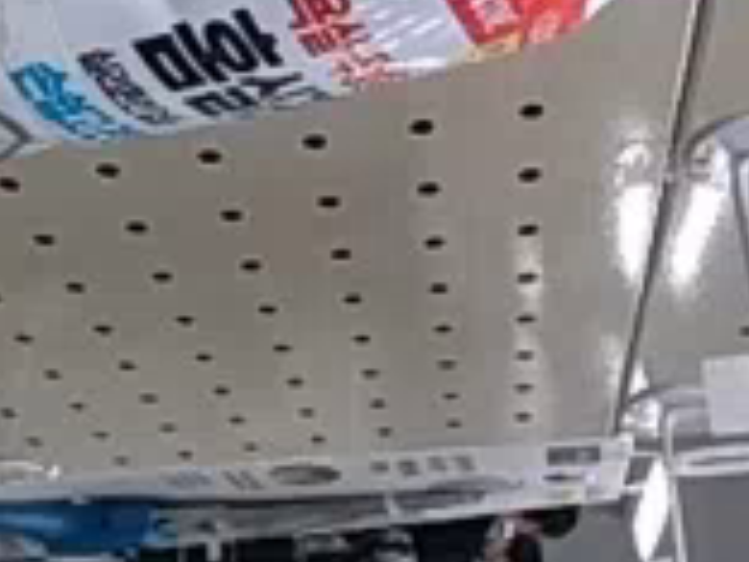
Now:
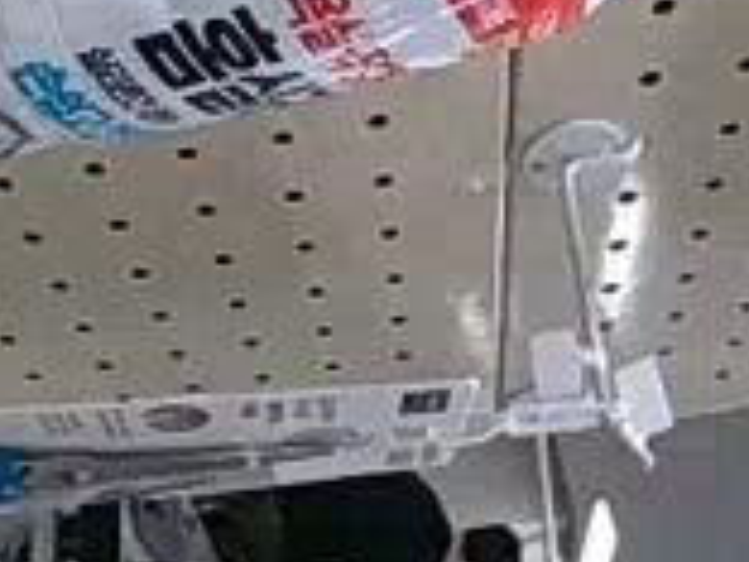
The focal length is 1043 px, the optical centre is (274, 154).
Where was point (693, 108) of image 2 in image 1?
out of view
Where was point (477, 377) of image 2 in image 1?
[602, 379]
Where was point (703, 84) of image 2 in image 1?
out of view
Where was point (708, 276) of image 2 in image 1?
out of view
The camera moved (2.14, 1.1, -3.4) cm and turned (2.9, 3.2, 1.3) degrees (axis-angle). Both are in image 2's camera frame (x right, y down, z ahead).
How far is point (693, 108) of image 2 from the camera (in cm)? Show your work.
Same point in image 1: out of view, so can't triangulate
Depth by eye ≈ 32.0 cm
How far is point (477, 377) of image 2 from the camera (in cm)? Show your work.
Same point in image 1: (602, 379)
Lens distortion: small
With the camera's turn undone = (602, 379) rotated by (-2.9, -3.2, -1.3) degrees = (548, 424)
Disparity in x = 548 - 477 = 71 px
Pixels from centre = 548 - 274 = 274 px
Depth = (focal length * move right - pixels from centre * move ahead) / disparity = (1043 * 2.14 - 274 * (-3.4)) / 71 = (2232.02 - (-931.6)) / 71 = 3163.62 / 71 = 44.6 cm
